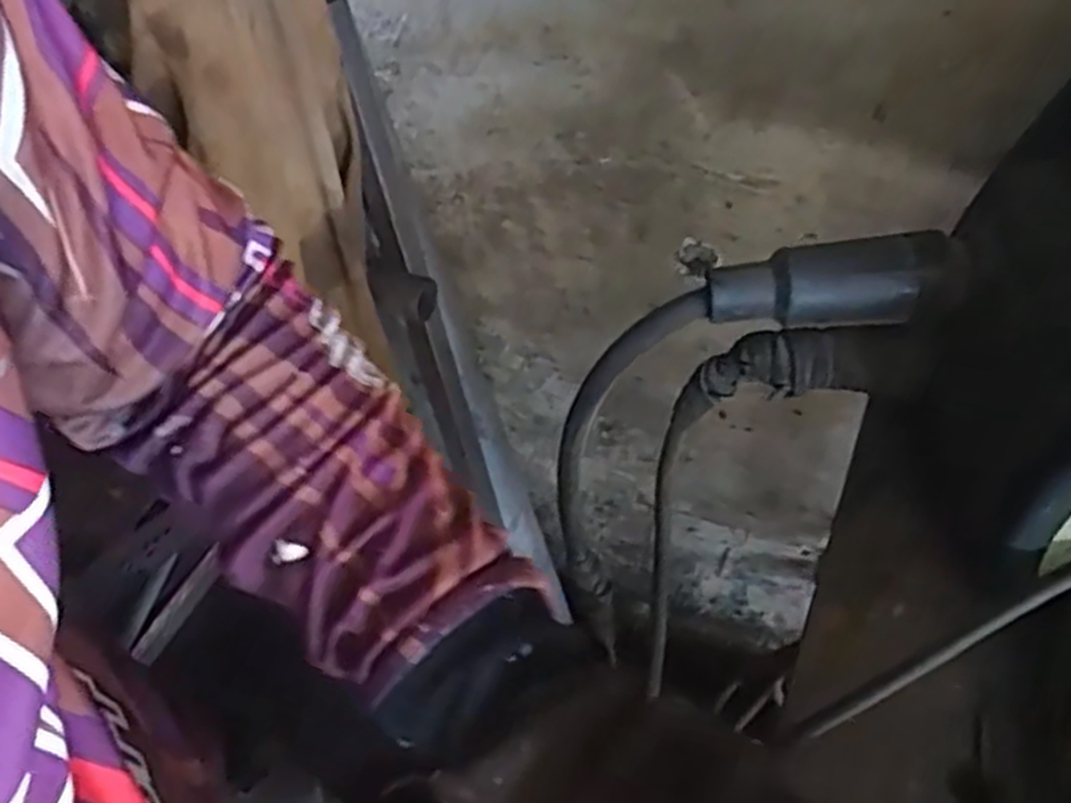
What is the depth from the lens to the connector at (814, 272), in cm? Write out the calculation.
Edge pixels: (709, 301), (943, 272)
True size across the view: about 9.9 cm
Size in pixels = sqrt((943 - 709)^2 + (301 - 272)^2) = 236 px
Focal length: about 880 px
Distance = focal length * true size / size in pixels = 880 * 9.9 / 236 = 36.9 cm
